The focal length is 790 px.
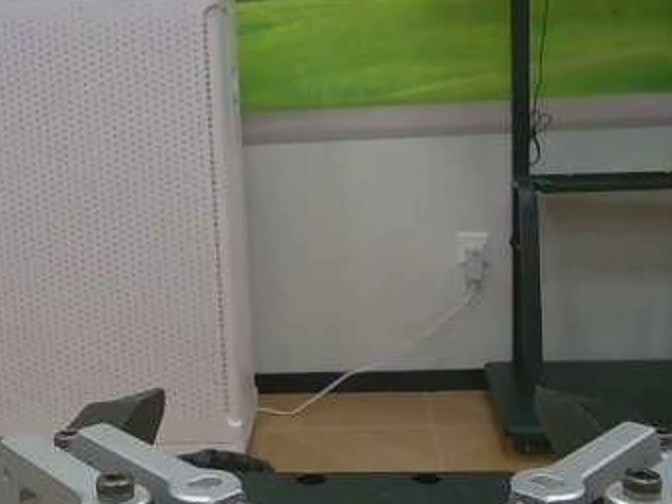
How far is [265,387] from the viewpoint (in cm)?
218.4

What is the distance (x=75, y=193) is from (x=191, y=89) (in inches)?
12.33

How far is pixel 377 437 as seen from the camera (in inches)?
74.96

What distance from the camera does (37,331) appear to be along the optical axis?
160.8 centimetres

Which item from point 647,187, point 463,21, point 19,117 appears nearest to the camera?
point 19,117

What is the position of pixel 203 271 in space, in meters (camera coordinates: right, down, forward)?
(-0.268, 0.037, 1.582)

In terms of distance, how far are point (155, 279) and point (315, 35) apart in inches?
31.48

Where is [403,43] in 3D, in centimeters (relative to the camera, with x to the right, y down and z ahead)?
(17.0, -53.4, 199.7)

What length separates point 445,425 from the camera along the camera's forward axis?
1.955 m

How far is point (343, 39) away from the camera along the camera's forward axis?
199.8cm

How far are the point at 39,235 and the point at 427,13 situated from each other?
108.7 cm

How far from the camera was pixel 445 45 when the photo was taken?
78.57 inches

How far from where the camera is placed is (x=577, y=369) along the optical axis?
2.039 m

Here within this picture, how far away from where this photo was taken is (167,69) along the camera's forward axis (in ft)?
4.928

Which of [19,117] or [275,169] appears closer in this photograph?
[19,117]

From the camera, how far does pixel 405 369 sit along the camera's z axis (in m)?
2.172

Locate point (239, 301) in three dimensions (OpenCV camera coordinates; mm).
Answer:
(-208, 104, 1689)

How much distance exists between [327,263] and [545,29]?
820 millimetres

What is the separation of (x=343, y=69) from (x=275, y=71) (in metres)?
0.176

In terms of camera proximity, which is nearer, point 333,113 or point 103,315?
point 103,315

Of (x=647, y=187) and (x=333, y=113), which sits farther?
(x=333, y=113)

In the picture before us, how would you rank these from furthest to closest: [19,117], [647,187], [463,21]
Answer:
[463,21]
[647,187]
[19,117]

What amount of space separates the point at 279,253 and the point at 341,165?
11.37 inches
